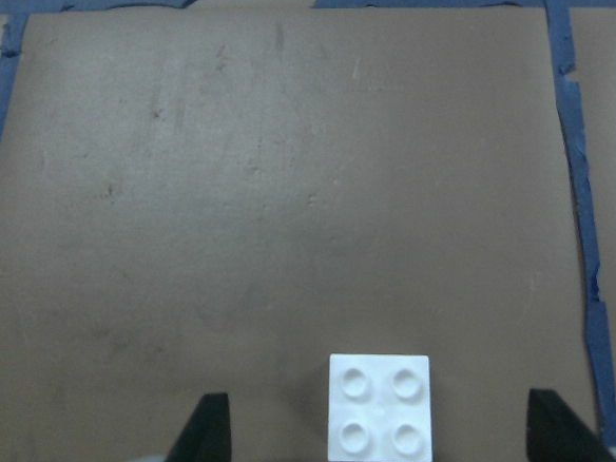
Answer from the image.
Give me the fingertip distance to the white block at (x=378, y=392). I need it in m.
About 0.010 meters
